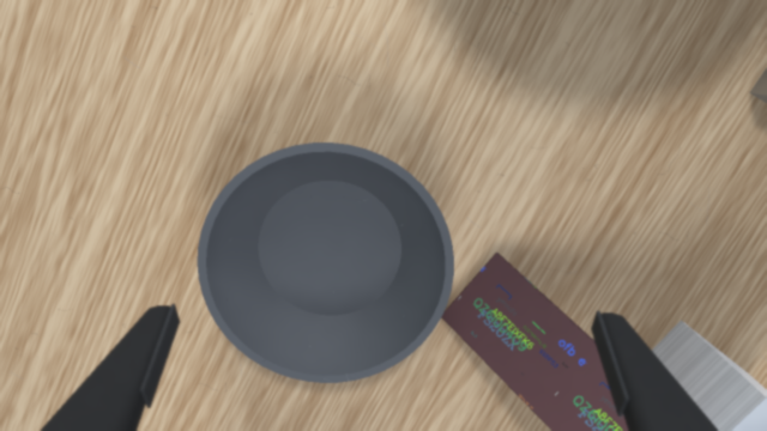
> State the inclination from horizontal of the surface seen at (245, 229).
52 degrees
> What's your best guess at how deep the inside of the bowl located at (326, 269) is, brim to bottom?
2.7 centimeters
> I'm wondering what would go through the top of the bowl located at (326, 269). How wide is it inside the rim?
10.9 centimeters
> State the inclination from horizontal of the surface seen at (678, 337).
90 degrees
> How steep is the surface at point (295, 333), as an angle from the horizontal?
52 degrees
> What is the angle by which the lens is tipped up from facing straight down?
16 degrees
